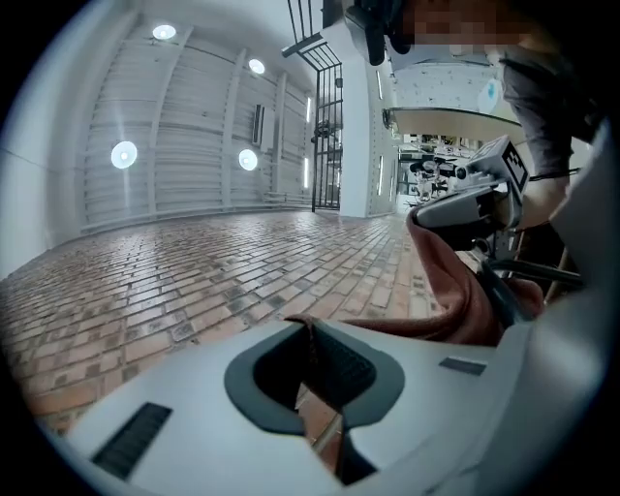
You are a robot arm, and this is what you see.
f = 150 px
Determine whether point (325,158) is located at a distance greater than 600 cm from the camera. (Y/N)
N

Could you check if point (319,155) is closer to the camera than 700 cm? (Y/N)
Y

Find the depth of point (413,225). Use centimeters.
about 14.6 cm

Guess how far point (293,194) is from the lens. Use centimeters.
about 585.4 cm

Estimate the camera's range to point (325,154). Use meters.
about 3.857 m

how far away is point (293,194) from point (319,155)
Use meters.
about 2.188 m

